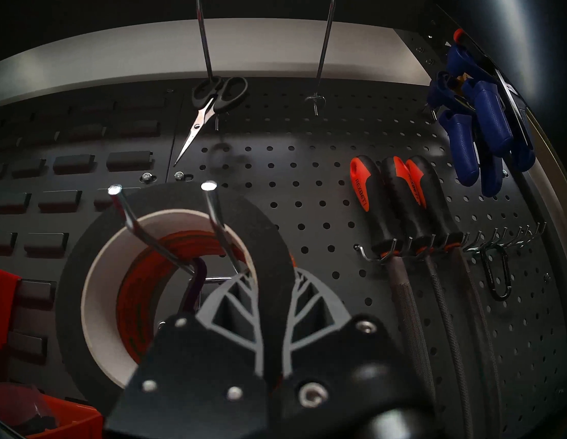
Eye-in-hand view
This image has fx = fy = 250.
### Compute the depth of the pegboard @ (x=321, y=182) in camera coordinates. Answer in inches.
10.7 inches.

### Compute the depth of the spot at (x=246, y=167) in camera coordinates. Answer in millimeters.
272 millimeters.

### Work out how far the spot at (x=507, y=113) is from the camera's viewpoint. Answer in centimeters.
20.3 centimeters.

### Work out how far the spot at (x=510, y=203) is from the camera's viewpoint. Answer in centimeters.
28.5 centimeters.

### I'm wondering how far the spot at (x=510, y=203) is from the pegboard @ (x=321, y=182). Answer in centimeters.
25.4 centimeters.

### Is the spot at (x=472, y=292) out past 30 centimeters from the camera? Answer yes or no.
No.

